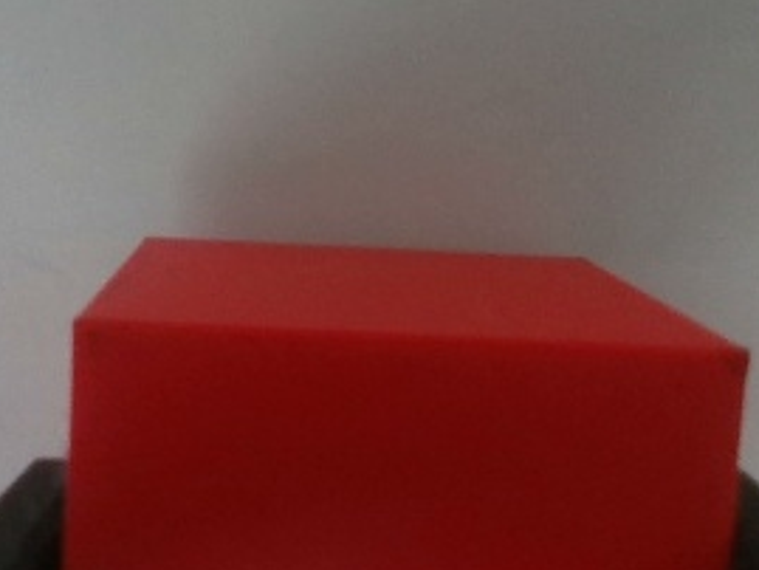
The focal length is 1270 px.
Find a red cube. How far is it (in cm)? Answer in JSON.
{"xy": [402, 458], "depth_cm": 9.4}
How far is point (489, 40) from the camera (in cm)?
14.9
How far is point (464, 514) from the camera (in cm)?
9.5
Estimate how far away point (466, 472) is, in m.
0.094
